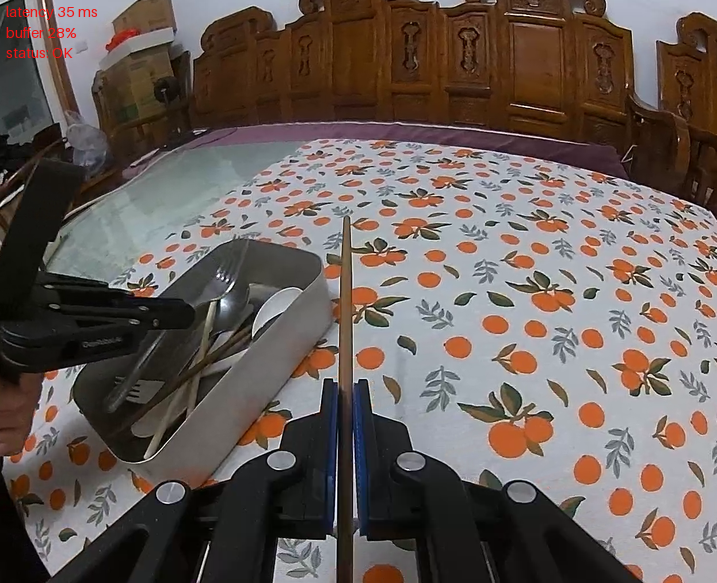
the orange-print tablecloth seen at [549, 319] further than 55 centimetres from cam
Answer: no
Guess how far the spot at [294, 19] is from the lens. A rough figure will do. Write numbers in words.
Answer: one hundred twenty-five centimetres
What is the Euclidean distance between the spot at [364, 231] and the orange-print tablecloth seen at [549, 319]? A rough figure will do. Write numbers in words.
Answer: twenty-two centimetres
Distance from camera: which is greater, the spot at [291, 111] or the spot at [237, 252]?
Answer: the spot at [291, 111]
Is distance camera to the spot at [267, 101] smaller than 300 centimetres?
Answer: yes
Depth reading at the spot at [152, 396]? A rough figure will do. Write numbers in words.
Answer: twenty-four centimetres
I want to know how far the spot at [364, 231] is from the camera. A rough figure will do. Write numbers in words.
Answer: forty centimetres
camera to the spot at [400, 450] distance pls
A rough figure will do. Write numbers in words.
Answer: nine centimetres
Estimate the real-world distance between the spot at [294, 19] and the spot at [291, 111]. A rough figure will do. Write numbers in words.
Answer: forty-seven centimetres
